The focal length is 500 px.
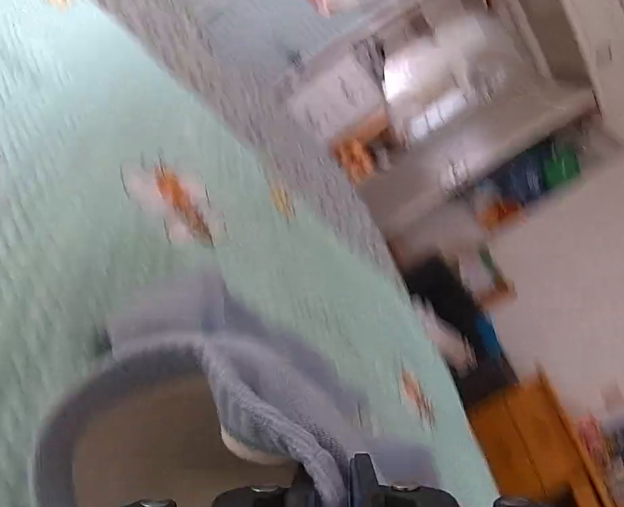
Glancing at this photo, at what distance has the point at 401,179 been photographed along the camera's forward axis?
3385 millimetres

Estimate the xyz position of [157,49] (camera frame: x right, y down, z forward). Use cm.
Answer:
(-30.5, -41.4, 90.5)

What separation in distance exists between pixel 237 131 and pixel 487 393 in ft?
4.211

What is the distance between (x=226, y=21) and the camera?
2.244 m

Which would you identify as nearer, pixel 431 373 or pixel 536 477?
pixel 431 373

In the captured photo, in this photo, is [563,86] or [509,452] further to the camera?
[563,86]

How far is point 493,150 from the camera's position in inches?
113.94

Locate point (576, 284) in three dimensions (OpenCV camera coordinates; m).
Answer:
(1.356, 0.118, 2.323)

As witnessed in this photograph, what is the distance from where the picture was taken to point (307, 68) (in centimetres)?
248.7

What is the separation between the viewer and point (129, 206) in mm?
488

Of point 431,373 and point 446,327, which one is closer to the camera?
point 431,373

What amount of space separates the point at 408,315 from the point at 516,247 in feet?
5.584

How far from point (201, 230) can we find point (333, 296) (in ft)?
1.107

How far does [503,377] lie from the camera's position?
1661 millimetres

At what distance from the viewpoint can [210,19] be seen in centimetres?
222.2

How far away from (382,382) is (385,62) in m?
2.245

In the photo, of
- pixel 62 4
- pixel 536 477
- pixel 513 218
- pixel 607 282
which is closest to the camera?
pixel 62 4

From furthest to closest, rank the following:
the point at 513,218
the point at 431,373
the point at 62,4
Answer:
the point at 513,218 > the point at 431,373 > the point at 62,4

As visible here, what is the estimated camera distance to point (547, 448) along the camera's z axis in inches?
56.88

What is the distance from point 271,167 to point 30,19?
0.607m

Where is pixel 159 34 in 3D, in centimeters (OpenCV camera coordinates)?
(-32.7, -48.2, 97.5)

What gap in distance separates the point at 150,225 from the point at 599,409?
2.079 meters

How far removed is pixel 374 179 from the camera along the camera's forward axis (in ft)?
12.280
